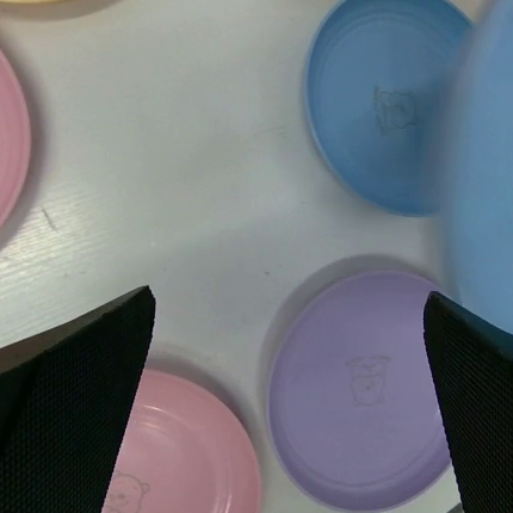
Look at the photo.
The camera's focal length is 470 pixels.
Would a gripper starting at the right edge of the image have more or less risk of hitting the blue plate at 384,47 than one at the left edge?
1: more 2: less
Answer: 1
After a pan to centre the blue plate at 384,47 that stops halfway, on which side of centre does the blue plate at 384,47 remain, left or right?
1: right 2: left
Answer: 1
